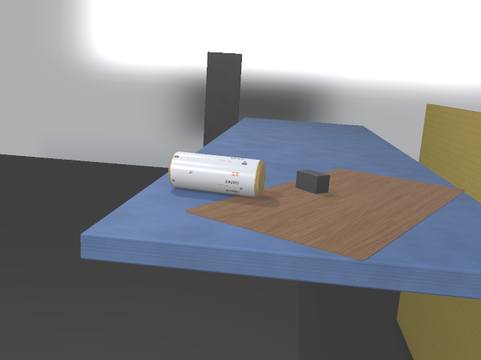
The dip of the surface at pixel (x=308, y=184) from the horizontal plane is 90 degrees.
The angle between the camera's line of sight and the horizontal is 12 degrees.
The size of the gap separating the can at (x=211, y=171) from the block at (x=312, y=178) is 7.4 centimetres.
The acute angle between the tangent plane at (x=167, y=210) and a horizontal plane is 0 degrees.
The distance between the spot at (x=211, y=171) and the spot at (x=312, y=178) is 16.1 centimetres.
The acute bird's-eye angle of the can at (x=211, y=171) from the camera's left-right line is 15 degrees.
